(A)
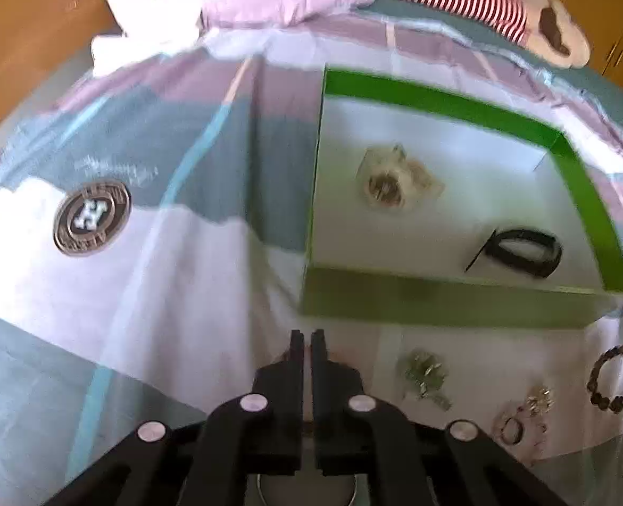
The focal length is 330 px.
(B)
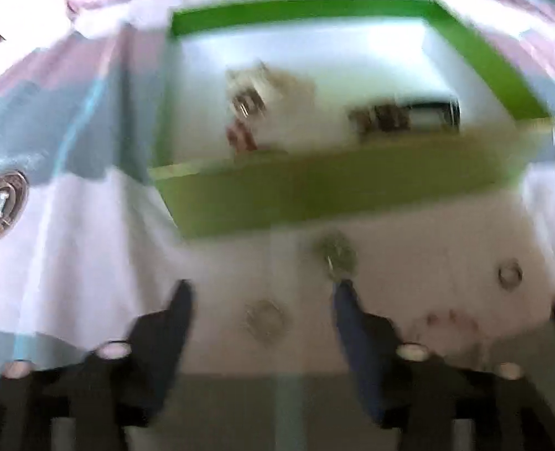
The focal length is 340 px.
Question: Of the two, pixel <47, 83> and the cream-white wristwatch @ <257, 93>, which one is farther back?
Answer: pixel <47, 83>

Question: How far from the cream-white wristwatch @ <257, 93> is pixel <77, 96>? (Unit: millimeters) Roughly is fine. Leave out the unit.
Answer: 218

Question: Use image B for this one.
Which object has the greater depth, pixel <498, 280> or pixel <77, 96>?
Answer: pixel <77, 96>

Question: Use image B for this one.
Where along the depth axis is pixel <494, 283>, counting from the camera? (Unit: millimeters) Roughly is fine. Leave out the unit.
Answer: 197

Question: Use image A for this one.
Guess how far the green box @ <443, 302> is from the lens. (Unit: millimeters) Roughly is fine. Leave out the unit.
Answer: 179

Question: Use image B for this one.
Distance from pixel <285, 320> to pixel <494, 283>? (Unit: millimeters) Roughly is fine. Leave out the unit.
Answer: 145

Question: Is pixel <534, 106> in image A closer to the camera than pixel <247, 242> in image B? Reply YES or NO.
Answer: NO

